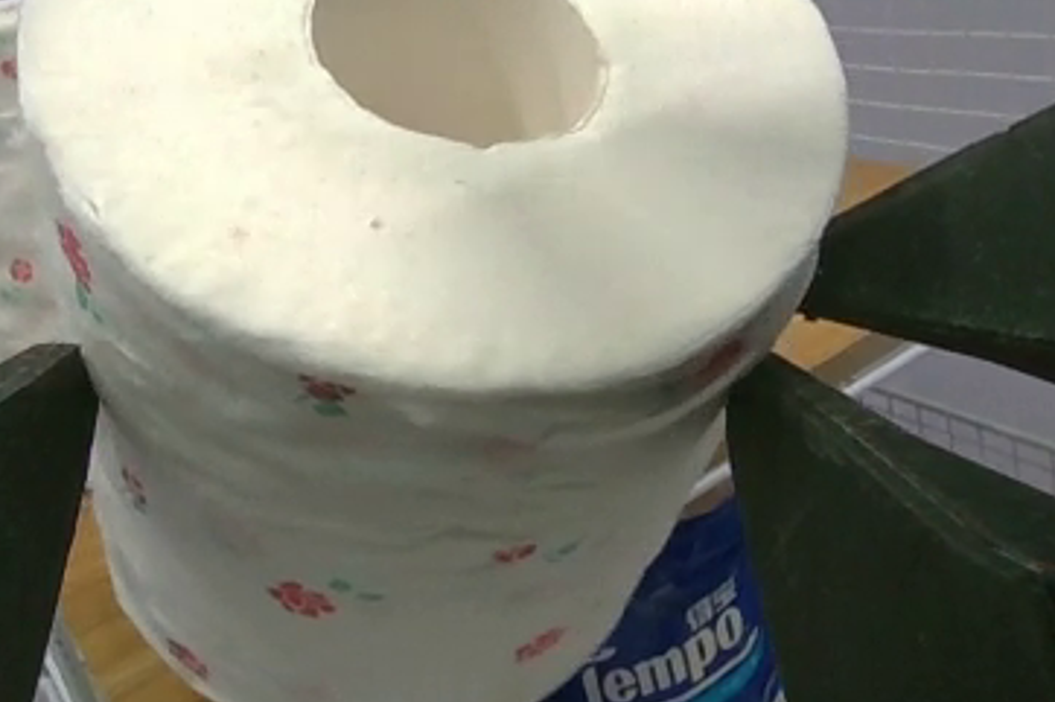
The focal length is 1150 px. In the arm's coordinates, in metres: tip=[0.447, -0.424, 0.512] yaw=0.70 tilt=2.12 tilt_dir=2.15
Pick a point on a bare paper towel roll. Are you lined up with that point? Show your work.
Bare paper towel roll: pixel (441, 231)
Where the gripper would land if lowered vertically: (396, 382)
Gap right in the image ≈ 0.011 m
Gap up in the image ≈ -0.030 m (measured in the arm's xy plane; from this camera angle, the point appears above the landing spot)
Image right, in the arm's axes = (cos(yaw), sin(yaw)) = (cos(0.70), sin(0.70)) = (0.765, 0.644)
Image up, in the arm's axes = (-sin(yaw), cos(yaw)) = (-0.644, 0.765)
Move = gap right · image right + gap up · image up = 0.011 · (0.765, 0.644) + (-0.030) · (-0.644, 0.765) = (0.028, -0.016) m
Target = tip + move = (0.447, -0.424) + (0.028, -0.016) = (0.475, -0.440) m
Distance to move = √(0.028² + (-0.016)²) = 0.032 m
Lined up (within 0.02 m)? 0.032 ≥ 0.02, so no
